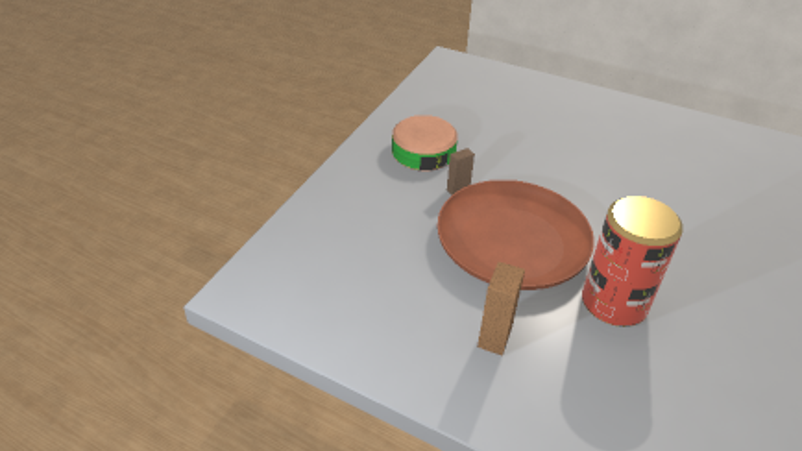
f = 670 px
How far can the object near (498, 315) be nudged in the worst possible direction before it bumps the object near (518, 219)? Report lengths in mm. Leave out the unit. 34
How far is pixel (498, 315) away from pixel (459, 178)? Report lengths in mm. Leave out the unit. 236
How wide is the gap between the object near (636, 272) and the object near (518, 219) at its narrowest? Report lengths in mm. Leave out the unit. 8
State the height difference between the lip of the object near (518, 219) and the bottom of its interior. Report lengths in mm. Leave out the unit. 20
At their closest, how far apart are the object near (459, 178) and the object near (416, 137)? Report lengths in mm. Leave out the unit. 36
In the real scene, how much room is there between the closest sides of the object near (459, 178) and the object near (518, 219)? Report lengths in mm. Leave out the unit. 13
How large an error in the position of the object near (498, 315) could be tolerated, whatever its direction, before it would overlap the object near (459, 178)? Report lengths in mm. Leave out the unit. 193
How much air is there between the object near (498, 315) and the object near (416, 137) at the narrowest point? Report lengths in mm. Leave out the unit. 243
